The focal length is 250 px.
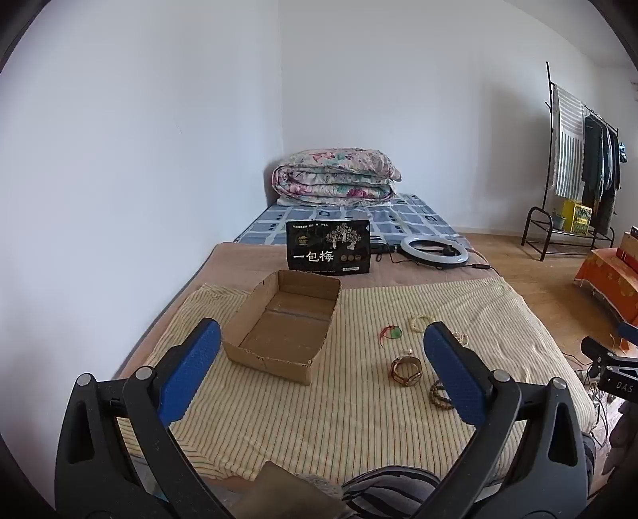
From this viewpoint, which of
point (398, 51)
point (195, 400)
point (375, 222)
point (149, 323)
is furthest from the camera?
point (398, 51)

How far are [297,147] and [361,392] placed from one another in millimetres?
1746

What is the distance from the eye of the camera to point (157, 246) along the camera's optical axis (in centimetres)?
52.3

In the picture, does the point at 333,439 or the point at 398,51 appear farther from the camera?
the point at 398,51

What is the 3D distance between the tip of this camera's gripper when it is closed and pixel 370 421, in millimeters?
291

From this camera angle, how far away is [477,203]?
5.875ft

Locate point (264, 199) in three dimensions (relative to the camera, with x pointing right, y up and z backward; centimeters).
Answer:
(-32.2, 30.8, -139.0)

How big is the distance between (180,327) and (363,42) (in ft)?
6.76

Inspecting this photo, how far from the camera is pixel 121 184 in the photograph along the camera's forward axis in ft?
1.24

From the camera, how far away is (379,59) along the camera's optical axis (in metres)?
1.40

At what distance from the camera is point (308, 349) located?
439 mm

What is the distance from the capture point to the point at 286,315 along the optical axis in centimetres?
52.9

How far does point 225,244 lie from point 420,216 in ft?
3.30

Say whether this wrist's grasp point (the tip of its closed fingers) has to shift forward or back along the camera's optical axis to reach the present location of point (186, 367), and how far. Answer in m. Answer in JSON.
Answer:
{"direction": "back", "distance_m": 0.054}

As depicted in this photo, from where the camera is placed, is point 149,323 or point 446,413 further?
point 149,323

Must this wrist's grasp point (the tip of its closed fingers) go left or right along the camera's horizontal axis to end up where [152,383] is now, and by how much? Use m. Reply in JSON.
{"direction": "left", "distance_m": 0.057}

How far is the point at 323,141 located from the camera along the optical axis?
1.72 metres

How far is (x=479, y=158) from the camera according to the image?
5.336ft

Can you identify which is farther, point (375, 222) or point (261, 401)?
point (375, 222)

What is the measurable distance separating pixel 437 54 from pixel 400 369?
2.13 m

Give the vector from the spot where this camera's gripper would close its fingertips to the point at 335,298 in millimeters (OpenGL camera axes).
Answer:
(38, -76, -444)

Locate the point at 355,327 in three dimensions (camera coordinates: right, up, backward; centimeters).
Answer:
(7.4, -15.9, -49.9)

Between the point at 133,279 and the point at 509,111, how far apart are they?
2.61 meters

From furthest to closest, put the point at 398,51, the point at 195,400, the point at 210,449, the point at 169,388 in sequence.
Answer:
the point at 398,51
the point at 195,400
the point at 210,449
the point at 169,388

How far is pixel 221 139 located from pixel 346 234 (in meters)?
0.59

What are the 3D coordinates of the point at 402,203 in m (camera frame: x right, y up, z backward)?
(0.542, 0.316, -1.524)

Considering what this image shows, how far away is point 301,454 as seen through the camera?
0.26 metres
